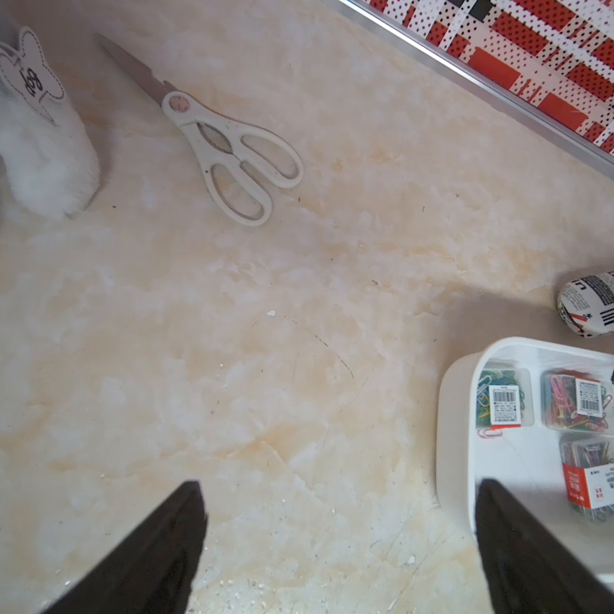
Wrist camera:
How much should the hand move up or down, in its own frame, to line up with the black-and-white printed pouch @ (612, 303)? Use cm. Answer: The gripper should go 7.4 cm down.
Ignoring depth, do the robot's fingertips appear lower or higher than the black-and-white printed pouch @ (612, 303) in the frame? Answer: The robot's fingertips are lower in the frame.
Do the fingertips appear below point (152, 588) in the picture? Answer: No.
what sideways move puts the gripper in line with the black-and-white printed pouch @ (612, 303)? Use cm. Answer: Close to 28.7 cm to the right.
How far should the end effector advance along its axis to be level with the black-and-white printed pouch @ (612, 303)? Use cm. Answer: Approximately 25.8 cm.
